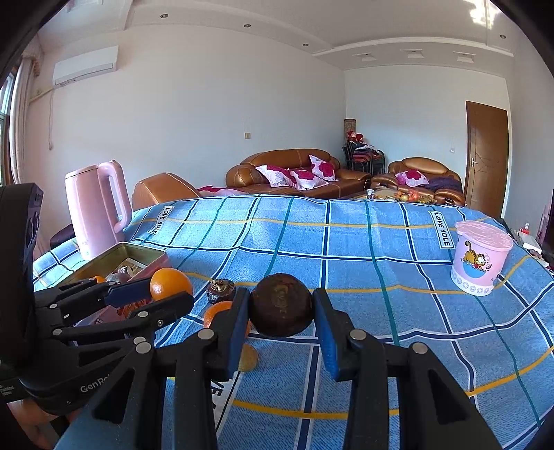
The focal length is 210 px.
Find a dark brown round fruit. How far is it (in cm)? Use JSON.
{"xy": [282, 304], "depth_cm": 11.0}
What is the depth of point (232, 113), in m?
2.396
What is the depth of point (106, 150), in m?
1.526
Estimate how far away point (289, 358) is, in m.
0.173
